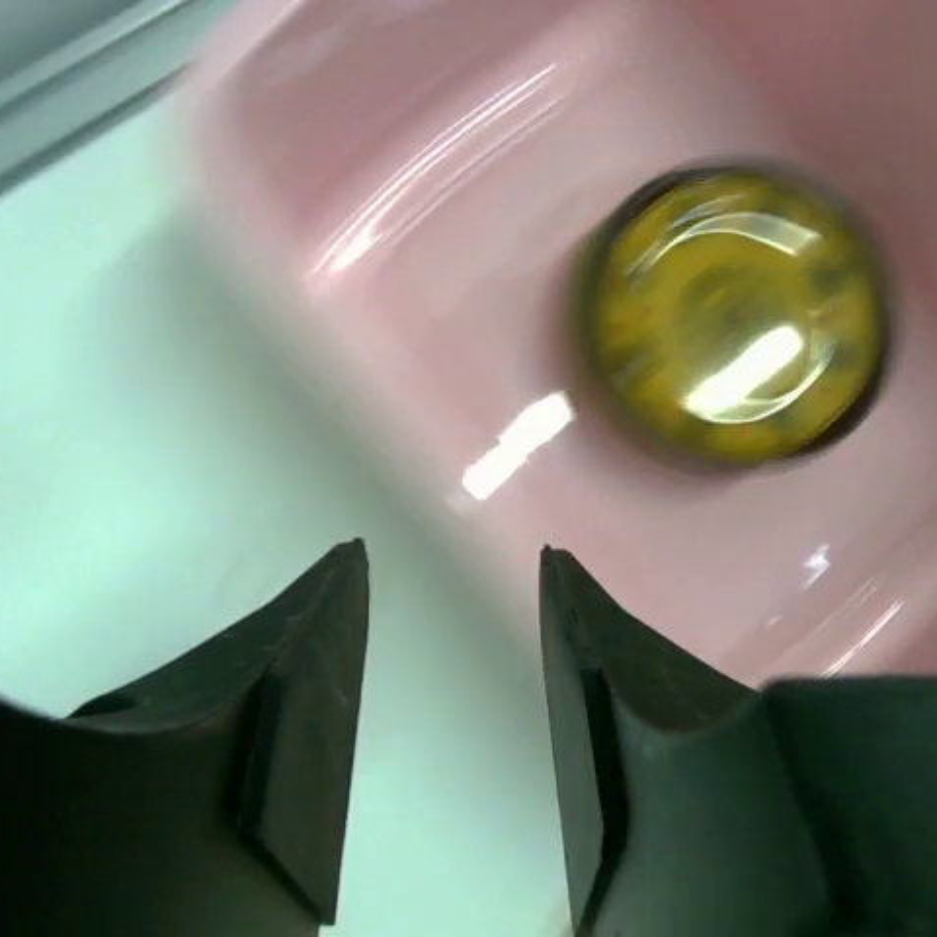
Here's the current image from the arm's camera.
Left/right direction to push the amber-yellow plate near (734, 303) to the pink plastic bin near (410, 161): left.
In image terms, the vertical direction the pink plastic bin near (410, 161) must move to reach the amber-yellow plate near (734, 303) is down.
